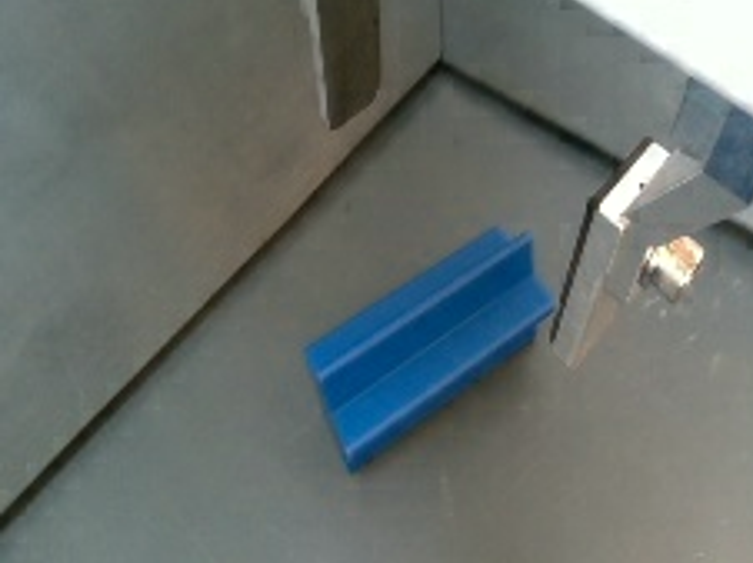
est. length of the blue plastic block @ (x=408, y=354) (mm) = 100
